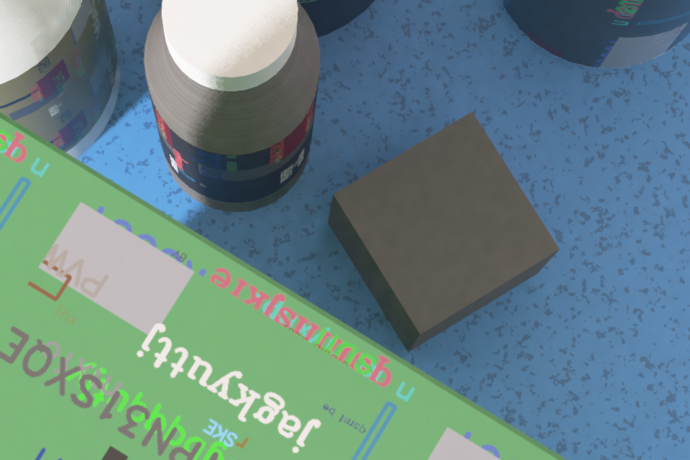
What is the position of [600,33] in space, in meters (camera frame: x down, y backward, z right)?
(-0.053, -0.543, 0.069)

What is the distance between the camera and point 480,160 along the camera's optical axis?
20.90 inches

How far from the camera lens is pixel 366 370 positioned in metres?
0.287

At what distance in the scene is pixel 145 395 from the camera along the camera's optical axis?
0.935ft

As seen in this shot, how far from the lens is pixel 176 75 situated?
463mm

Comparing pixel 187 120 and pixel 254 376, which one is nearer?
pixel 254 376

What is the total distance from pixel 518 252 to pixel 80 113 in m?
0.121

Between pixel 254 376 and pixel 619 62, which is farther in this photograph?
pixel 619 62

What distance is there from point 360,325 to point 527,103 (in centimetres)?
8.1

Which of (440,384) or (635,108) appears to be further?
(635,108)

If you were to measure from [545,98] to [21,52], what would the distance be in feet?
0.601

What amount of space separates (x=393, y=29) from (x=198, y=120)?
0.123 m

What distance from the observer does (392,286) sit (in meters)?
0.524

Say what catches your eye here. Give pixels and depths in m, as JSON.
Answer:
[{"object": "bottle", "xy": [233, 97], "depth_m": 0.460}]

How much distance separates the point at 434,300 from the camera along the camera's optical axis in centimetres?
52.4

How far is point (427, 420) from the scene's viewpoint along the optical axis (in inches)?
11.26

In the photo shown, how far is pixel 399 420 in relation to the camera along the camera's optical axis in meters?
0.286

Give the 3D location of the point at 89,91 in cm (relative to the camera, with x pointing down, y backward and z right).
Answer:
(-3.6, -52.6, -6.7)
